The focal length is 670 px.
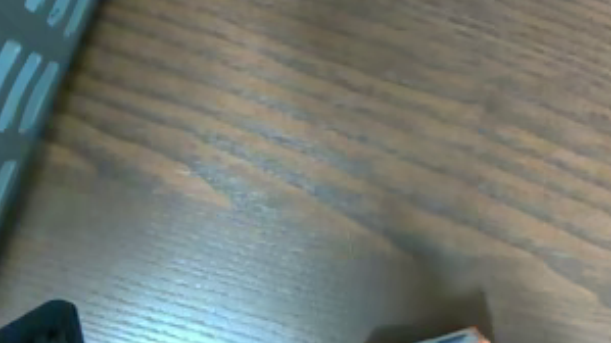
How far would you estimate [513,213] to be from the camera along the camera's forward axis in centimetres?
28.2

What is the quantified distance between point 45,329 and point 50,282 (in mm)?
204

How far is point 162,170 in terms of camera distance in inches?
11.13

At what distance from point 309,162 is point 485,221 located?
7.9 cm

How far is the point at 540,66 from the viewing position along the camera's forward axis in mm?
283

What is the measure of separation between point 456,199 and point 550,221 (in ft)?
0.138

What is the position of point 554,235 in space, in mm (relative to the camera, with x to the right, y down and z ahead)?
(107, 28, 282)

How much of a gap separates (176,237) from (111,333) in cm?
4.6

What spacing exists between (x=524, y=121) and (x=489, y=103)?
17 millimetres

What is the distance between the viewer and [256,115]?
28.3cm

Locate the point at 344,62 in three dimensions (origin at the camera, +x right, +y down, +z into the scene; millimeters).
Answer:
(17, -47, 283)

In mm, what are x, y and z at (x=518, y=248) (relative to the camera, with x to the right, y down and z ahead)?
(91, 32, 282)

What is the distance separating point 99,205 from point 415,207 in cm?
13.1

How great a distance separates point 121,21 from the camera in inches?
11.15

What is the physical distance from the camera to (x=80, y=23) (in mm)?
264

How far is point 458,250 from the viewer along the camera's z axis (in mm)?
282

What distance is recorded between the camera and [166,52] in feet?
0.929

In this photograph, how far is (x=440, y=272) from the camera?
28.2 cm
